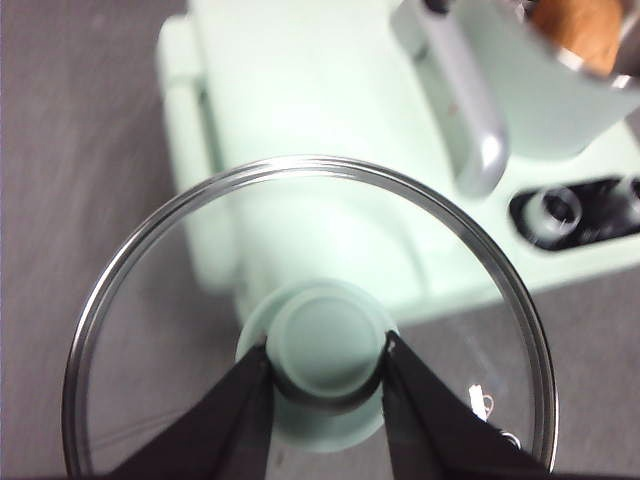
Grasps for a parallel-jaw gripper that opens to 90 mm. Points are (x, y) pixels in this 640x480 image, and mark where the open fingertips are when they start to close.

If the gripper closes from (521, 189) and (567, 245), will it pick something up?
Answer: Yes

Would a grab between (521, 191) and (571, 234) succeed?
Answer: Yes

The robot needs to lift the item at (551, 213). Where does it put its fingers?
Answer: [[500, 206], [589, 224]]

